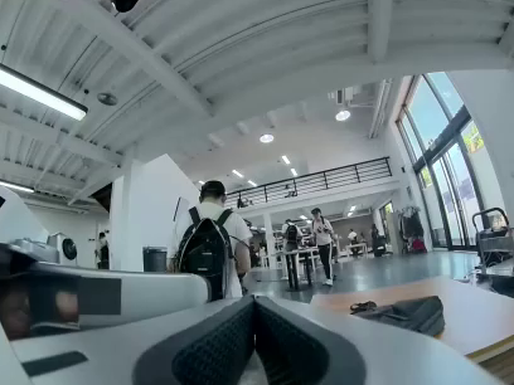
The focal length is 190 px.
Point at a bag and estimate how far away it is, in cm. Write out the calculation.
Pixel: (205, 248)
Opposite edges: (179, 247), (232, 258)
Size in the image = sqrt((232 - 179)^2 + (258 - 247)^2) = 54 px
Actual size ≈ 29.3 cm
Depth = focal length * actual size / size in the image = 190 * 29.3 / 54 = 103.1 cm
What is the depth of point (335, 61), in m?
1.609
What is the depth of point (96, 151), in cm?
246.3
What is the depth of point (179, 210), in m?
2.888
